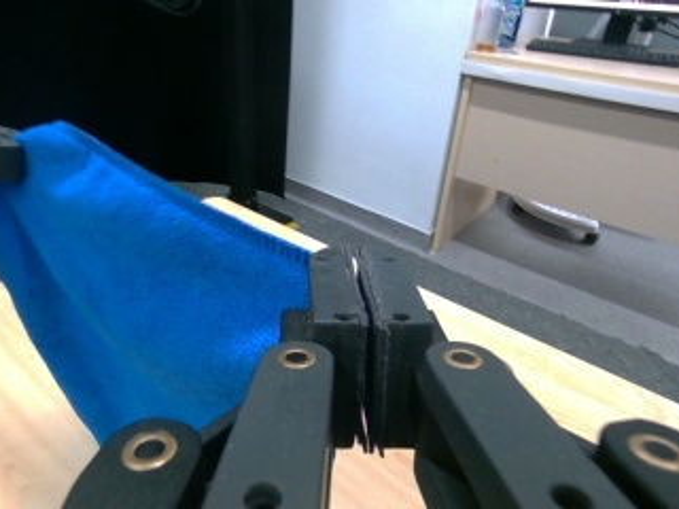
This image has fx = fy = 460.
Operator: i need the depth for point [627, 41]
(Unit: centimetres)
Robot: 159.7 cm
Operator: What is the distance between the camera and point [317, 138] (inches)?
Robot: 76.8 in
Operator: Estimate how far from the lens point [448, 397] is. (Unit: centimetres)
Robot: 6.2 cm
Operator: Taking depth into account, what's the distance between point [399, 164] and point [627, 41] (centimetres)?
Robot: 84.2 cm
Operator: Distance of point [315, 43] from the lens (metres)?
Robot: 1.766 m
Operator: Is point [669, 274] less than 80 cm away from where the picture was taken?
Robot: no
